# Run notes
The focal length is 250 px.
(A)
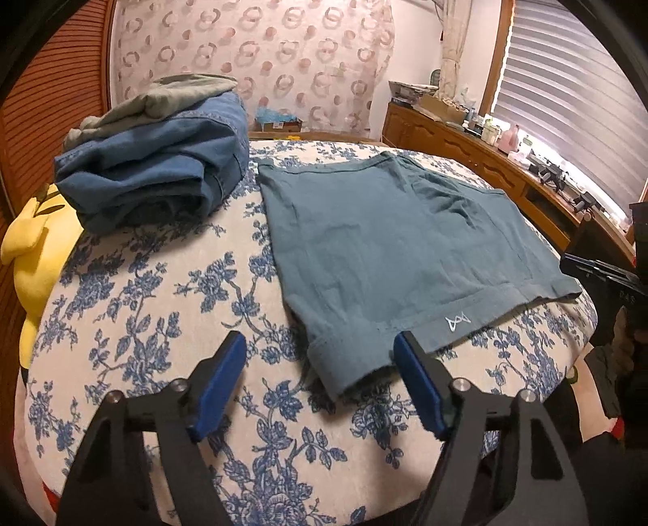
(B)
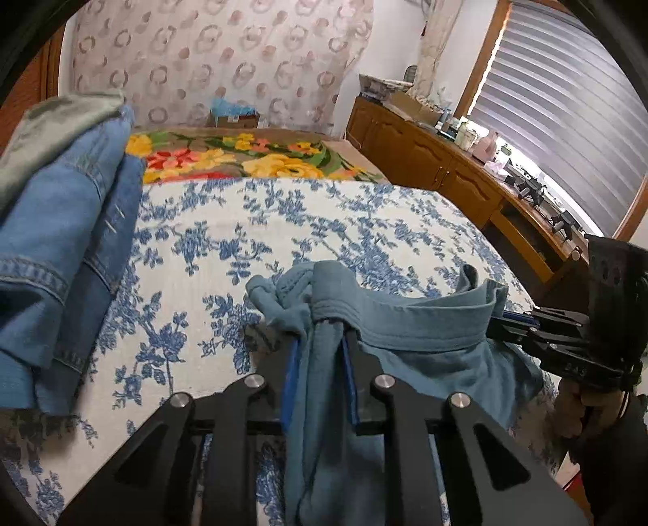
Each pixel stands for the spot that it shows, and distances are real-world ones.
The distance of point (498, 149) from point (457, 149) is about 302 mm.
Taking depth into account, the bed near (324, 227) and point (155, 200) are 184 mm apart.
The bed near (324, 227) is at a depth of 249 mm.
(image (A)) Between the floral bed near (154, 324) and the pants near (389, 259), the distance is 180 mm.
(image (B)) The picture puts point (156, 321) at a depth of 136 mm.
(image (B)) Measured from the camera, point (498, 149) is 1146 mm away.
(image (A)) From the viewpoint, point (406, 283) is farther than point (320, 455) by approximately 81 mm.
